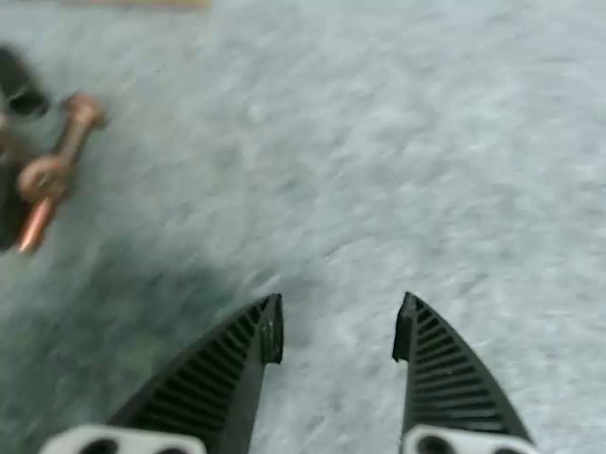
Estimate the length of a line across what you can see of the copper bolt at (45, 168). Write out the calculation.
Real span ≈ 1.7 cm
Edge pixels: (33, 162), (69, 181)
Span in pixels = √((69 - 33)² + (181 - 162)²) = 41 px
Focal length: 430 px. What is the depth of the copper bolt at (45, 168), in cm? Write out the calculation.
Depth = focal length · real span / span in pixels = 430 · 1.7 / 41 = 17.8 cm
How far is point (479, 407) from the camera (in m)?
0.08
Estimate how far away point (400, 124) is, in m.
0.20
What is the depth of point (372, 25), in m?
0.22
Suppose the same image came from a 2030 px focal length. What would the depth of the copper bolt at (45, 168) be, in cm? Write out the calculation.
Depth = focal length · real span / span in pixels = 2030 · 1.7 / 41 = 84.2 cm
